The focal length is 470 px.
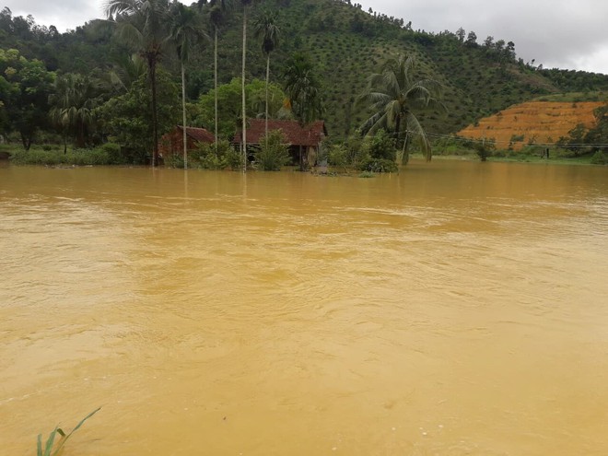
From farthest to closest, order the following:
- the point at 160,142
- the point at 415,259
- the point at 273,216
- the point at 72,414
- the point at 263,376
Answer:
the point at 160,142 > the point at 273,216 > the point at 415,259 > the point at 263,376 > the point at 72,414

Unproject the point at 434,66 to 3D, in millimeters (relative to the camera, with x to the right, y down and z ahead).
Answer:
(20439, -25278, 73375)

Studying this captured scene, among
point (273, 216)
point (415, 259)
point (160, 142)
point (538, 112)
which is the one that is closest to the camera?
point (415, 259)

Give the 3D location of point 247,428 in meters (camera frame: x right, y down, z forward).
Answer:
(-0.38, 1.35, 3.15)

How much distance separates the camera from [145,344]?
433 centimetres

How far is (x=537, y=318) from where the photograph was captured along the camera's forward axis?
5.20 metres

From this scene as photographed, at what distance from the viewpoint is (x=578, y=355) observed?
14.2 feet

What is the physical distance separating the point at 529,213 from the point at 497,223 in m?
2.67

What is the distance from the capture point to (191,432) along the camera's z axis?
3088mm

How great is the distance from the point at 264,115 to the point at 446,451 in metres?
39.9

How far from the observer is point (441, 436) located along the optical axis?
123 inches

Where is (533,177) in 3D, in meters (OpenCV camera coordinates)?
(14.60, -3.22, 29.72)

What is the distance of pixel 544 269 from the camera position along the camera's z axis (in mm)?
7219

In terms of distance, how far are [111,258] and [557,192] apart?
62.0 ft

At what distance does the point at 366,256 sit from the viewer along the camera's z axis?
7.86 metres

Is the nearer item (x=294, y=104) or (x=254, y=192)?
(x=254, y=192)

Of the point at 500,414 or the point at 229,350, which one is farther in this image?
the point at 229,350

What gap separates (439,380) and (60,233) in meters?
8.06

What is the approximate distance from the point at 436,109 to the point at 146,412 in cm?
3421

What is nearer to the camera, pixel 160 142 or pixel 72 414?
pixel 72 414

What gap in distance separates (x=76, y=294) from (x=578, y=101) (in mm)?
72462

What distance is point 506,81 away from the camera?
73.9 meters

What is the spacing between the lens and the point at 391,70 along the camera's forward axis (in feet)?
109
